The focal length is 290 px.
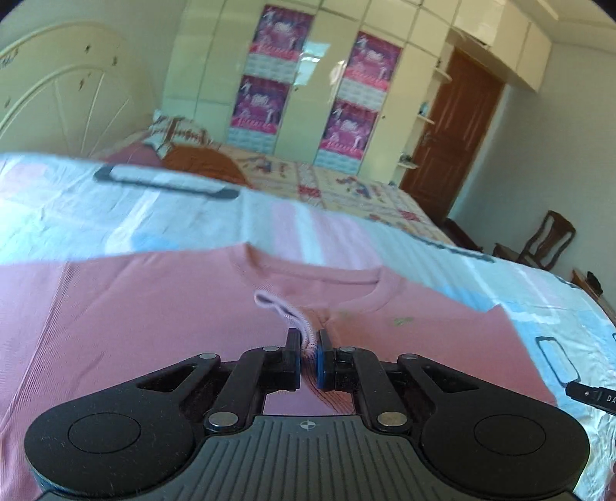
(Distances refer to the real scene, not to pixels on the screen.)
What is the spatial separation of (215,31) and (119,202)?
213.1 cm

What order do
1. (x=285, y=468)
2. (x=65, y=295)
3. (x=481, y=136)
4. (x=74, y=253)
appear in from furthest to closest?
(x=481, y=136), (x=74, y=253), (x=65, y=295), (x=285, y=468)

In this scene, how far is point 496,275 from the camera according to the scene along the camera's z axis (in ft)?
1.550

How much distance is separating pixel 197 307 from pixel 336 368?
15.3 centimetres

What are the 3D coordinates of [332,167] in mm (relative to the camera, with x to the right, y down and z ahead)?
(179, -854, 2345)

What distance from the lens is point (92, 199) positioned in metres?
0.281

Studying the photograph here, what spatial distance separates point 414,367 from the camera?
0.286ft

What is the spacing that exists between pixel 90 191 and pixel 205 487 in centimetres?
40.2

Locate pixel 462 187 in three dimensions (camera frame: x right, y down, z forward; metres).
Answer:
(1.879, -1.000, 3.125)

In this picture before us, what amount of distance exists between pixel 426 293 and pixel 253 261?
209 millimetres

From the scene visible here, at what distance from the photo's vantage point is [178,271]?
0.238 metres

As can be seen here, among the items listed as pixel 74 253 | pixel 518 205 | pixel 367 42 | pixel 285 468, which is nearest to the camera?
pixel 285 468

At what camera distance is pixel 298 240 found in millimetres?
351

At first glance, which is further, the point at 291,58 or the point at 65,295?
the point at 291,58

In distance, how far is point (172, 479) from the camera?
39 millimetres

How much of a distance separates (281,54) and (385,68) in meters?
0.838

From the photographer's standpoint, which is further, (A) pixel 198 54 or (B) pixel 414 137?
(B) pixel 414 137

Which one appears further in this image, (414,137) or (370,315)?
(414,137)

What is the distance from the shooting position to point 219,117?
195.7 cm

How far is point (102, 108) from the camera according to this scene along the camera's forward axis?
37.80 inches

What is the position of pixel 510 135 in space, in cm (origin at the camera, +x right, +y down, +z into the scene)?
(227.1, -150.0, 244.0)

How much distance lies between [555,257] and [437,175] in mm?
1650

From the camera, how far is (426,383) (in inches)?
2.96
